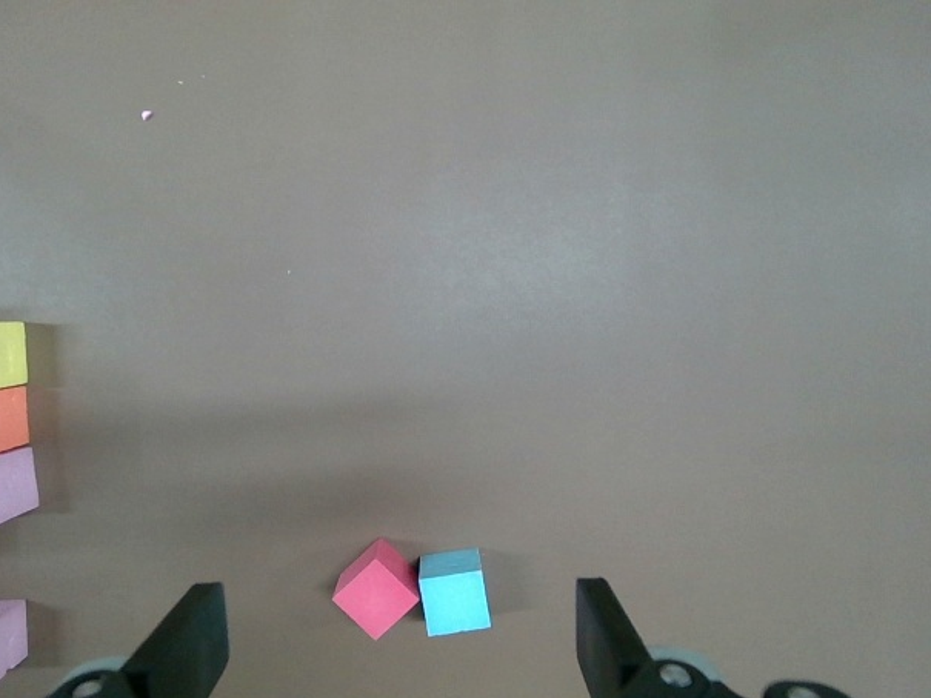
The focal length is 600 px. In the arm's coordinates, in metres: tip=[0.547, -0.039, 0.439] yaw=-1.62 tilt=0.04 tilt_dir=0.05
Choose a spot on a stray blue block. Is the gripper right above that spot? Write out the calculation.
Stray blue block: at (450, 575)
Where the gripper would land: (429, 396)
Offset right in the image ≈ 0.018 m
Offset up in the image ≈ -0.166 m
Image right, in the arm's axes = (cos(yaw), sin(yaw)) = (cos(-1.62), sin(-1.62)) = (-0.049, -0.999)
Image up, in the arm's axes = (-sin(yaw), cos(yaw)) = (0.999, -0.049)
Move = offset right × image right + offset up × image up = 0.018 × (-0.049, -0.999) + (-0.166) × (0.999, -0.049) = (-0.167, -0.010) m
Goal = tip + move = (0.547, -0.039) + (-0.167, -0.010) = (0.380, -0.049) m
Length of the move = √((-0.167)² + (-0.010)²) = 0.167 m
Lined up (within 0.02 m)? 0.167 ≥ 0.02, so no
